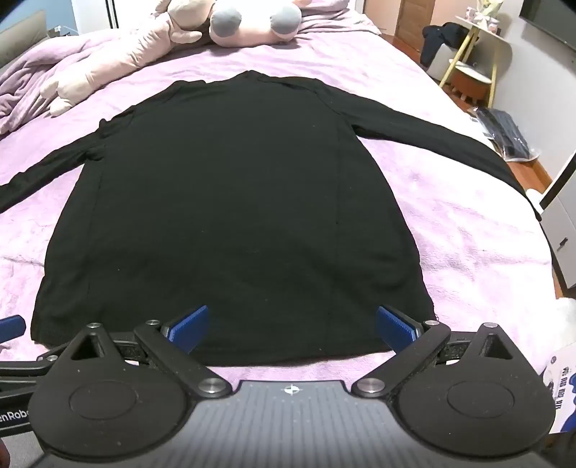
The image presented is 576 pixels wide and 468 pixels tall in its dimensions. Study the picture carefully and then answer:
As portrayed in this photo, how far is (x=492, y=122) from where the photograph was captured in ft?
4.536

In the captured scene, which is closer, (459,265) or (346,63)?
(459,265)

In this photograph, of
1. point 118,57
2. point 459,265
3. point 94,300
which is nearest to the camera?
point 94,300

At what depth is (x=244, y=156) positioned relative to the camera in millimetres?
319

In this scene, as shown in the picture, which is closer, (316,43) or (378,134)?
(378,134)

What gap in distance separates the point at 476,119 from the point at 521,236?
6.039 feet

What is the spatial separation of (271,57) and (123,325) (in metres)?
0.680

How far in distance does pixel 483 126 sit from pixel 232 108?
1916 millimetres

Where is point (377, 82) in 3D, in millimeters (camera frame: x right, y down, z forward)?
(188, -356, 497)

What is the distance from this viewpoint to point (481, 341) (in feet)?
0.222

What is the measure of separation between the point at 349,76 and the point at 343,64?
0.278 feet

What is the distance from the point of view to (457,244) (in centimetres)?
26.1

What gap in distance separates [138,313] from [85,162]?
1.024ft

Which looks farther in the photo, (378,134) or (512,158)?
(512,158)

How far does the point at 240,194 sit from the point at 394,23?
413.8 centimetres

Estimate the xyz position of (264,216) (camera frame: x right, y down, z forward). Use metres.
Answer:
(-0.029, -0.027, 0.268)

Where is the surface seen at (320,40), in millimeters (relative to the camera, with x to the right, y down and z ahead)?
(92, -675, 704)

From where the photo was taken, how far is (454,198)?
298 mm

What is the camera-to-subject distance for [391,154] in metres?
0.345

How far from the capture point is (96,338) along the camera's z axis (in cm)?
6.9

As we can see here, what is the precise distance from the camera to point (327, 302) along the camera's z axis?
22.8cm

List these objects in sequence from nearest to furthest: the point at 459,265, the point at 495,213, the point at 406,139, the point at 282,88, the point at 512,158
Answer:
the point at 459,265
the point at 495,213
the point at 406,139
the point at 282,88
the point at 512,158

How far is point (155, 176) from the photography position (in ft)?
0.995
